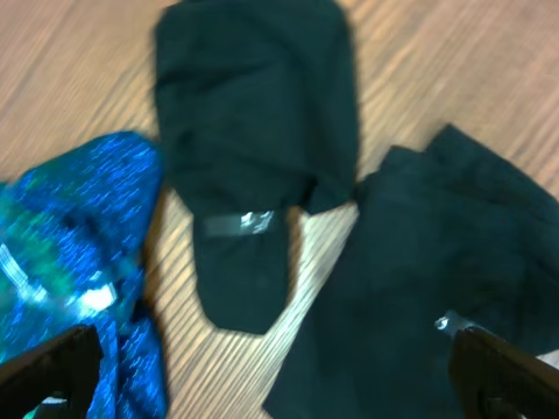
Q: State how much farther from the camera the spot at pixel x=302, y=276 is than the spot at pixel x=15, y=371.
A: 20.6 cm
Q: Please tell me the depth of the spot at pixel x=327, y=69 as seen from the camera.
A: 25.9 cm
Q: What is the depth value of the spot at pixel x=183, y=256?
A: 29.1 cm
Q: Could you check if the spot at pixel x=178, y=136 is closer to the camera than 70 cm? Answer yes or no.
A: yes
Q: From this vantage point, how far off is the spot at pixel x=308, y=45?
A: 25.5 cm
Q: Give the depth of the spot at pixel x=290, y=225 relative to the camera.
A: 27.4 cm
